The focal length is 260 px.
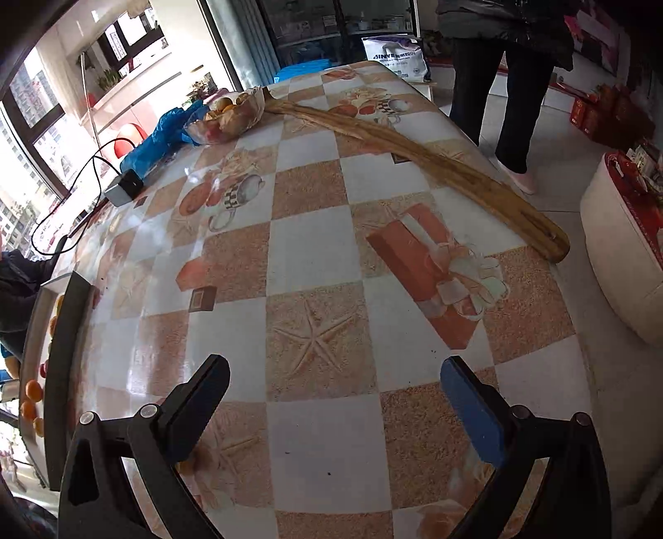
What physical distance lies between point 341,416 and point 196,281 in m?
0.141

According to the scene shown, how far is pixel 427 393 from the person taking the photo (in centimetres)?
11.3

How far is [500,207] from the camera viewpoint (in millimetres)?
141

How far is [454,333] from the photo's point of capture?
0.124m

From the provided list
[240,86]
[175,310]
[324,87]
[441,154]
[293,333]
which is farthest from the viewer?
[240,86]

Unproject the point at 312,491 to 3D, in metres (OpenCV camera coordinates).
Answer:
(-0.011, 0.105, 0.097)

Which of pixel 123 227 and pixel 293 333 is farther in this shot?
pixel 123 227

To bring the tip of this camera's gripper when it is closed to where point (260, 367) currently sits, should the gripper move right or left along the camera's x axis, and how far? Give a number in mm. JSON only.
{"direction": "left", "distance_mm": 43}

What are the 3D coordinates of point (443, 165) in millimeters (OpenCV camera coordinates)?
(84, -91, 170)

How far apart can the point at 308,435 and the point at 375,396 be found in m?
0.040

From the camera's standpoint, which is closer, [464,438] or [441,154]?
[464,438]

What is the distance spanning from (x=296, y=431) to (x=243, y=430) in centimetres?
3.2

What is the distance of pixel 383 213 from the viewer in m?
0.172

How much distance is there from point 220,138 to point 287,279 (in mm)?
251

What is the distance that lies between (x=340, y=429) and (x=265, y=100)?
0.434 metres

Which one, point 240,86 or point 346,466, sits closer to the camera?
point 346,466

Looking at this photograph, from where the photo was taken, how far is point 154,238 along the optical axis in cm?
21.8

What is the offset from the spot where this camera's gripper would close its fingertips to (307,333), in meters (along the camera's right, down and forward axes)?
(-0.016, -0.009, 0.012)

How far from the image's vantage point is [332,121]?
238mm

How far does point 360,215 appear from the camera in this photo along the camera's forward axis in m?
0.175

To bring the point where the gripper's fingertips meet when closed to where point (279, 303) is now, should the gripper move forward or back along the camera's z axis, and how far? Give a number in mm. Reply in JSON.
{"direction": "forward", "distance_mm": 24}

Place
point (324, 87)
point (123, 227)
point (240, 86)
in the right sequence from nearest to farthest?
point (123, 227), point (324, 87), point (240, 86)

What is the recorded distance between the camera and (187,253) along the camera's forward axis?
0.194 meters

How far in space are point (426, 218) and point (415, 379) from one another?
105 millimetres

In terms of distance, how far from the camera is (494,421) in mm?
59

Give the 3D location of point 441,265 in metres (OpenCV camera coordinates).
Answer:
(0.064, -0.010, 0.144)

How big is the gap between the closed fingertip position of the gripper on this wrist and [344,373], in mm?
11
